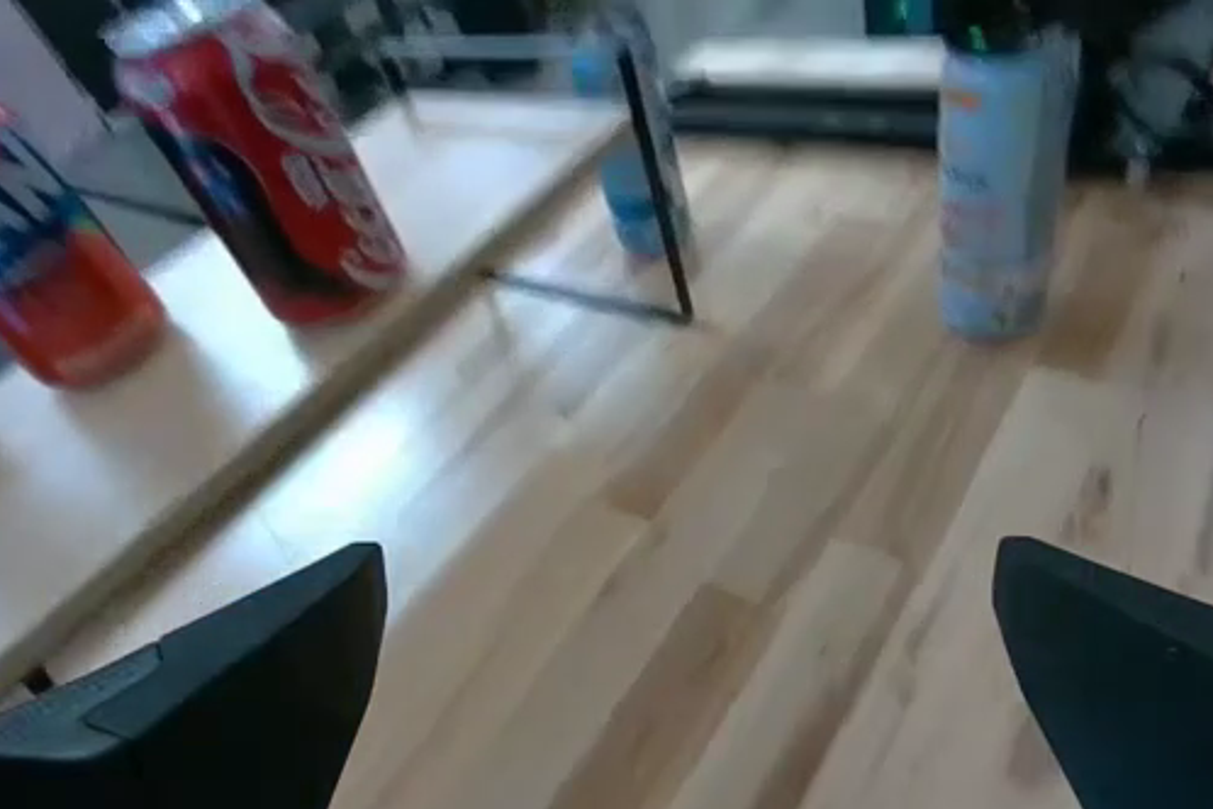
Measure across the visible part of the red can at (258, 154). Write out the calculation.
Actual size: about 6.3 cm
Edges: (195, 197), (333, 104)
Size in pixels = sqrt((333 - 195)^2 + (197 - 104)^2) = 166 px
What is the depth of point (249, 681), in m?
0.074
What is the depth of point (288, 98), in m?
0.285
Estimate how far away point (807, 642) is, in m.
0.347
